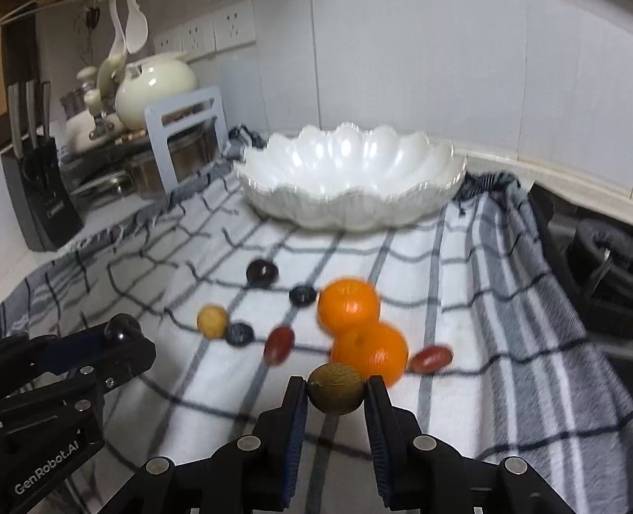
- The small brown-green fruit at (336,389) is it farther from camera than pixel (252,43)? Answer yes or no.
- No.
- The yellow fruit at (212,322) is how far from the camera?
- 8.5 inches.
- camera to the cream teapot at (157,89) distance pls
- 16.2 inches.
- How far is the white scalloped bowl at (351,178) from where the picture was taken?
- 17.3 inches.
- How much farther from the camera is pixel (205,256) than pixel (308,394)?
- 7.9 inches.
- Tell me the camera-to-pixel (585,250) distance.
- 8.0 inches.
